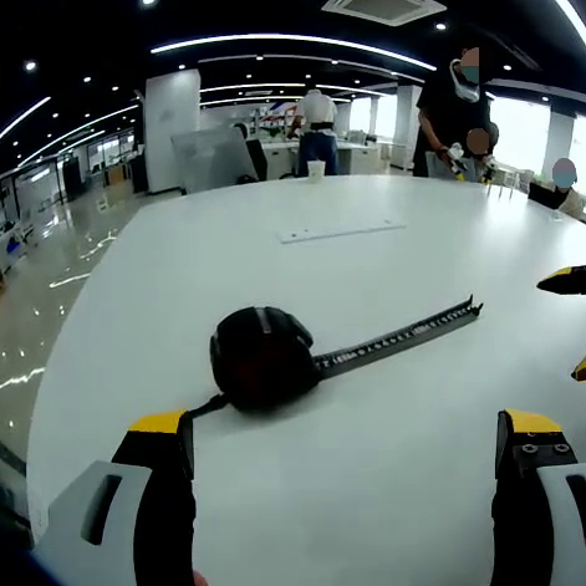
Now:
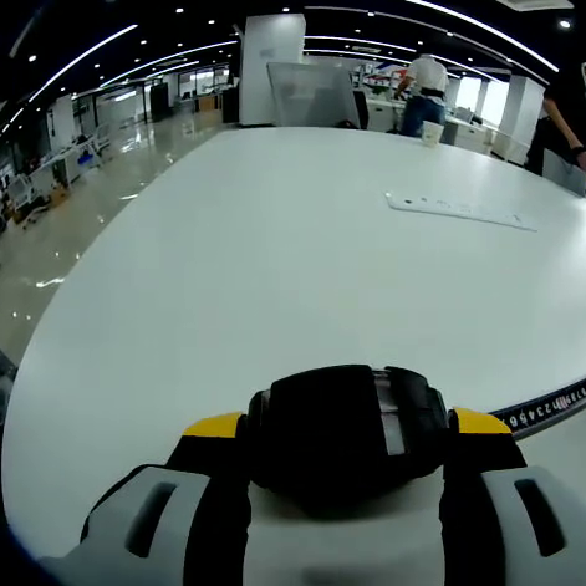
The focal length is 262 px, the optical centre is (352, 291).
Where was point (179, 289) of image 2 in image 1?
[148, 328]
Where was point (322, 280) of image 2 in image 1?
[239, 300]
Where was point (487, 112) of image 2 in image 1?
[380, 128]
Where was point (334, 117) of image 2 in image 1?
[233, 173]
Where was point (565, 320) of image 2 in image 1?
[428, 281]
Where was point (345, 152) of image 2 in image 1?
[244, 206]
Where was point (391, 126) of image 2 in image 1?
[288, 167]
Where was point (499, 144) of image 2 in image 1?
[396, 156]
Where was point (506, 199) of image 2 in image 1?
[382, 209]
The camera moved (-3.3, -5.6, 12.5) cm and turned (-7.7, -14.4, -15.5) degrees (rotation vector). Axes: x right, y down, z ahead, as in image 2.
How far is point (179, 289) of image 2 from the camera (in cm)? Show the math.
Same point in image 1: (148, 328)
Lens distortion: too large to triangulate
Depth by eye ≈ 21.8 cm
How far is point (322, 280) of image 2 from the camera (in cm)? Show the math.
Same point in image 1: (239, 300)
Lens distortion: too large to triangulate
Depth by eye ≈ 24.4 cm
